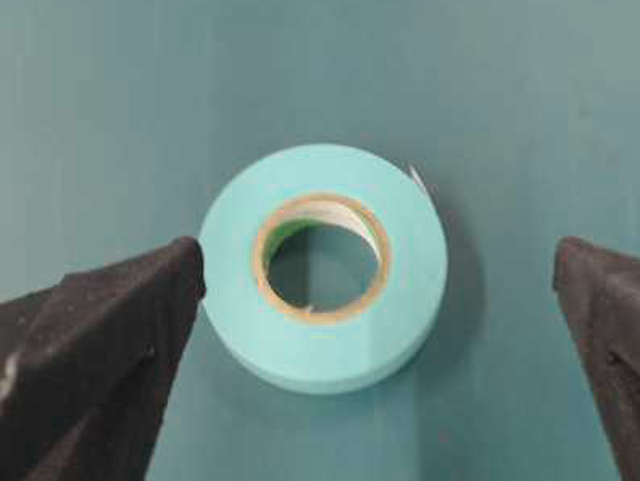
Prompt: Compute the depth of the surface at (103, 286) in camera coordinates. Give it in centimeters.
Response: 12.6 centimeters

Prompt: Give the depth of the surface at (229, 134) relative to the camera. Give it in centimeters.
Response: 24.9 centimeters

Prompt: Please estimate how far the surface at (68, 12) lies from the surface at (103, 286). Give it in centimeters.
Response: 15.7 centimeters

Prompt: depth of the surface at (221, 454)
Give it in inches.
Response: 8.7 inches

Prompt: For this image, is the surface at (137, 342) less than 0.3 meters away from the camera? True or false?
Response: true

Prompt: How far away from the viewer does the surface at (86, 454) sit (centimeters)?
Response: 12.6 centimeters

